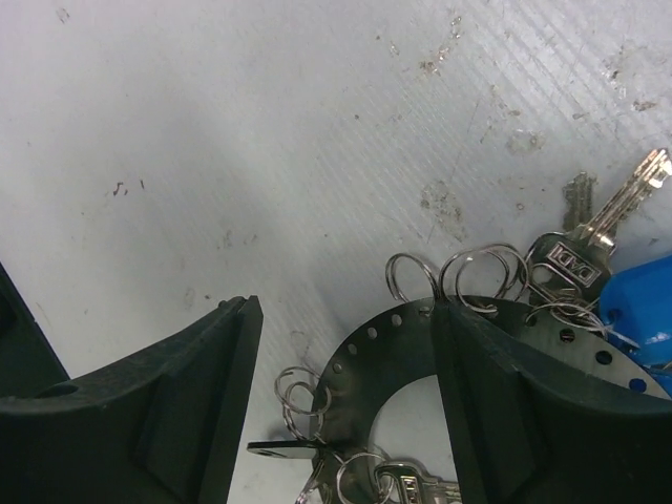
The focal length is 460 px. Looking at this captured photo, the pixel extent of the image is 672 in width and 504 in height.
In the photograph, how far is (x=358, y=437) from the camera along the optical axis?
18.0 cm

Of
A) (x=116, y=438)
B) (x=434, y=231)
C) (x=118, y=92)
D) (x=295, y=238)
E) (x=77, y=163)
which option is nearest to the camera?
(x=116, y=438)

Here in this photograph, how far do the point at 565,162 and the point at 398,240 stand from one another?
2.31 inches

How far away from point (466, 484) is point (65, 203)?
226mm

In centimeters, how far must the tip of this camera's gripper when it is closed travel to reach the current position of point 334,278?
2.7

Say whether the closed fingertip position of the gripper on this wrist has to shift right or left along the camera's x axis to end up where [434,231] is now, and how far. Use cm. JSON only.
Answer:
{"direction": "right", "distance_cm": 3.1}

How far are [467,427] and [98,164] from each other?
20.1 cm

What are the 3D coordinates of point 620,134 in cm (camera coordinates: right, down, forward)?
(8.1, -3.3, 12.6)

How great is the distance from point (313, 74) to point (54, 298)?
0.193 metres

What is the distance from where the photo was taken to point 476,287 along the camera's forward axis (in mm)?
151

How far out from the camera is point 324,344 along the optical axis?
18.2cm

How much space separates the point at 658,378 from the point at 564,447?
0.092 meters

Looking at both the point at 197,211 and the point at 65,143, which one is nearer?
the point at 197,211

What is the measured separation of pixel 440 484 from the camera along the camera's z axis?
0.169 m

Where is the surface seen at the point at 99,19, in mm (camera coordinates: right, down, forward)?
(-105, -103, 204)

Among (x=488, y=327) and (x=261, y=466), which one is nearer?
(x=488, y=327)

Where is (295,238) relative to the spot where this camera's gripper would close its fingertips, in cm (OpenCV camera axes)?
(-1.8, -2.3, 3.0)

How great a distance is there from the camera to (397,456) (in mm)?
176

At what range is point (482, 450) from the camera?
9.6 cm

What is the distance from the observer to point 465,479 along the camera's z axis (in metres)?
0.109

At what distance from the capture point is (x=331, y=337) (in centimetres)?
18.0

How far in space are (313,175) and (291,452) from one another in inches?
4.63

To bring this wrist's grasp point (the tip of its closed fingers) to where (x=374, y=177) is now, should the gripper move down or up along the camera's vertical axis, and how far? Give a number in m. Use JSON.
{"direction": "up", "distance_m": 0.044}

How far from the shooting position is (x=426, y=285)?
15.9 cm

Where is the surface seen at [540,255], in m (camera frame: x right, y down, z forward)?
(0.064, 0.001, 0.140)

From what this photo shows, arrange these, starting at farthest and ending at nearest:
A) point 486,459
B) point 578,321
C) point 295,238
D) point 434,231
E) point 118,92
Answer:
point 118,92 > point 295,238 > point 434,231 > point 578,321 > point 486,459

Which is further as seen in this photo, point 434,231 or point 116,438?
point 434,231
